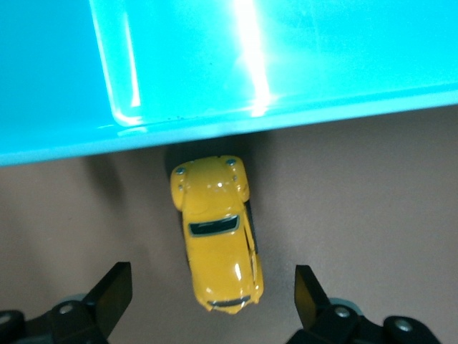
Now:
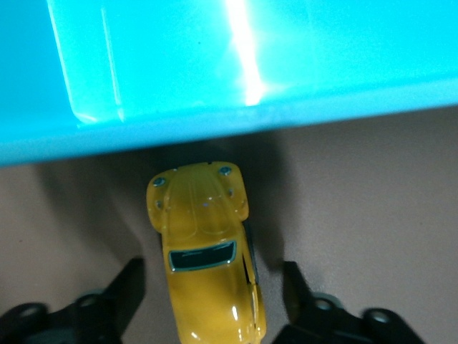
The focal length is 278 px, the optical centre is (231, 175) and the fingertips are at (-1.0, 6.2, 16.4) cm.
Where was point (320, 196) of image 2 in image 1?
[307, 183]
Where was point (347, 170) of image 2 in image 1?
[329, 163]
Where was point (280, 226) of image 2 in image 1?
[275, 207]
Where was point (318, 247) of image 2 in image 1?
[305, 225]
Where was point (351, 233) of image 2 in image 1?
[333, 214]
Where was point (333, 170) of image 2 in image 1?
[318, 162]
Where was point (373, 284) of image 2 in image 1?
[352, 256]
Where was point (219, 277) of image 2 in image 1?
[225, 242]
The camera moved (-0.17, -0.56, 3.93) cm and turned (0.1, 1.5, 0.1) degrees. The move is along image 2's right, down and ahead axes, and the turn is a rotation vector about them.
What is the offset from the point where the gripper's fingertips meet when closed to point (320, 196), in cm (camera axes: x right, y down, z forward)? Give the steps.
Same point in image 1: (307, 183)
Lens distortion: small
Corrected for the turn = (307, 183) rotated by (-0.1, -1.5, -0.1) degrees = (299, 183)
Shift in x = 299 - 320 = -21 px
Pixels from centre = 299 - 231 = 68 px
Depth = (focal length * move right - pixels from centre * move ahead) / shift = (278 * (-0.17) - 68 * 3.93) / (-21) = (-47.26 - 267.24) / (-21) = -314.5 / (-21) = 15.0 cm
Right of the camera = (x - centre x) * depth / focal length = (320 - 231) * 15.0 / 278 = 4.8 cm
Down from the camera = (y - centre y) * depth / focal length = (196 - 175) * 15.0 / 278 = 1.1 cm
From the fingertips = (right, down, depth) - fingertips = (4.8, 1.1, 15.0) - (-1.0, 6.2, 16.4) = (5.8, -5.1, -1.4) cm
Would the fingertips close on that exact spot? no
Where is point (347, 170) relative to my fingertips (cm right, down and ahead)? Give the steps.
Same point in image 1: (329, 163)
Lens distortion: small
Corrected for the turn = (329, 163) rotated by (-0.1, -1.5, -0.1) degrees = (321, 163)
Shift in x = 321 - 347 = -26 px
Pixels from centre = 321 - 231 = 90 px
Depth = (focal length * move right - pixels from centre * move ahead) / shift = (278 * (-0.17) - 90 * 3.93) / (-26) = (-47.26 - 353.7) / (-26) = -400.96 / (-26) = 15.4 cm
Right of the camera = (x - centre x) * depth / focal length = (347 - 231) * 15.4 / 278 = 6.4 cm
Down from the camera = (y - centre y) * depth / focal length = (170 - 175) * 15.4 / 278 = -0.3 cm
From the fingertips = (right, down, depth) - fingertips = (6.4, -0.3, 15.4) - (-1.0, 6.2, 16.4) = (7.4, -6.5, -1.0) cm
Would the fingertips close on that exact spot? no
